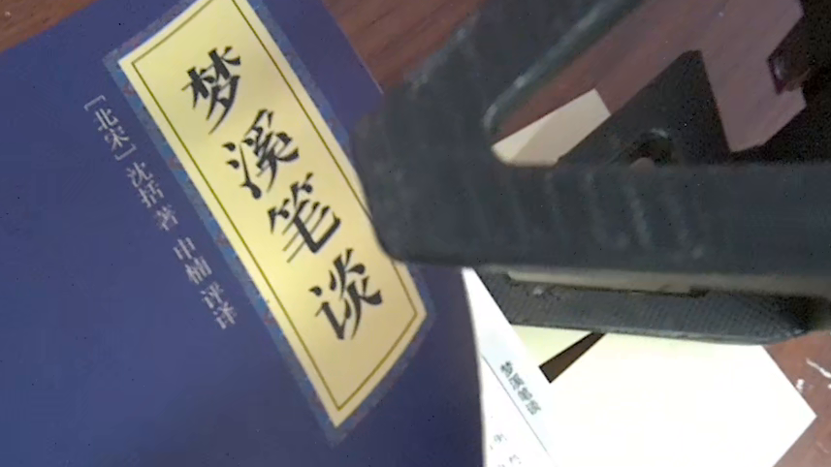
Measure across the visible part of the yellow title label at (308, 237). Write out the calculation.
True size ≈ 9.8 cm
Opposite edges: (177, 16), (388, 372)
Size in pixels = sqrt((388 - 177)^2 + (372 - 16)^2) = 414 px
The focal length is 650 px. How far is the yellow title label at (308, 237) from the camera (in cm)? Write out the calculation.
Depth = focal length * true size / size in pixels = 650 * 9.8 / 414 = 15.4 cm
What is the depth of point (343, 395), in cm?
15.3
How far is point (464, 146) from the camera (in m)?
0.07
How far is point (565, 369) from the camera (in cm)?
16.9
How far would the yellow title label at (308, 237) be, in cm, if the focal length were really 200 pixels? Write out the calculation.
Depth = focal length * true size / size in pixels = 200 * 9.8 / 414 = 4.7 cm
